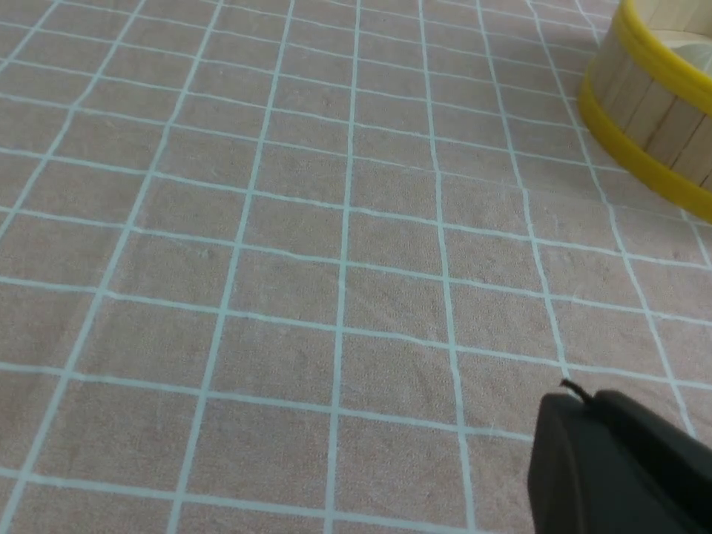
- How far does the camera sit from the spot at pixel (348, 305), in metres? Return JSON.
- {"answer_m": 0.293}
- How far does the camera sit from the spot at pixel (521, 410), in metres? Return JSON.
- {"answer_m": 0.272}
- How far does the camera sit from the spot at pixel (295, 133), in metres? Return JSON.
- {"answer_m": 0.378}
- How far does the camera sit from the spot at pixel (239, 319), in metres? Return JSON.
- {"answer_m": 0.274}
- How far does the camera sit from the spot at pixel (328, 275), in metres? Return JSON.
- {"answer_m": 0.303}
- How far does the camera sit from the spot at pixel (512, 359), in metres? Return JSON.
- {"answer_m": 0.291}
